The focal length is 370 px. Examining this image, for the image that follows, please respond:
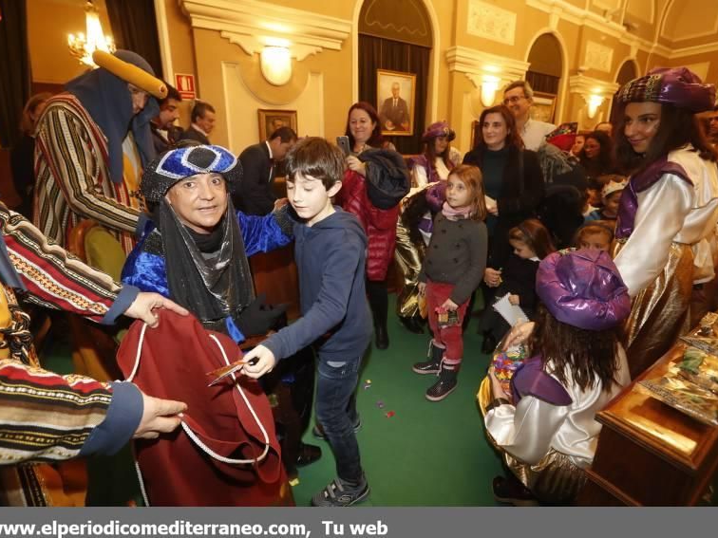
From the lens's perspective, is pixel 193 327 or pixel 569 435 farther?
pixel 569 435

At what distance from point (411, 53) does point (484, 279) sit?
6.16m

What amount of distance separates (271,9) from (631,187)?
5626 millimetres

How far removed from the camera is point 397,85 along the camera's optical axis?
7340 mm

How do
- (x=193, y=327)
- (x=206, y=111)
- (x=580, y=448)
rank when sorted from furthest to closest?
(x=206, y=111) > (x=580, y=448) > (x=193, y=327)

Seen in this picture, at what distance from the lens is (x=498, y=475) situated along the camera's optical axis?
2.05 metres

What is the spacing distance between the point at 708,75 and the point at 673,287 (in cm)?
1741

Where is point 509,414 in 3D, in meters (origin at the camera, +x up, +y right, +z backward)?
(-0.66, 0.68, -1.68)

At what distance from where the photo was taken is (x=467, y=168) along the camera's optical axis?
243 centimetres

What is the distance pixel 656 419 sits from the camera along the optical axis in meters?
1.10

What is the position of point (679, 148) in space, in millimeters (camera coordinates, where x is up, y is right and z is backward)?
(570, 1515, -1759)

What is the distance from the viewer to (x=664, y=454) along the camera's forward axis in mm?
1013

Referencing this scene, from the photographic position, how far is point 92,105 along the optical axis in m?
1.95

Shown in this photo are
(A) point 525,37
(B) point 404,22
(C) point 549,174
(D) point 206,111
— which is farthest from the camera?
(A) point 525,37

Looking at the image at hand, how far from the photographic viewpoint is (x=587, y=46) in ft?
34.9

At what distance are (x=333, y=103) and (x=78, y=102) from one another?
5.20 meters

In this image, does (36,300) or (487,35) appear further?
(487,35)

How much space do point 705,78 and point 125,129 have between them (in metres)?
18.9

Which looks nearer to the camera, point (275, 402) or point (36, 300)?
point (36, 300)

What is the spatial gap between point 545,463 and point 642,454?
57cm

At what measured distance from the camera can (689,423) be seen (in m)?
1.09

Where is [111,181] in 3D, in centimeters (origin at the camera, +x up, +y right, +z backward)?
(49, -138, -205)

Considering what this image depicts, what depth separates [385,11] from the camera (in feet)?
22.5
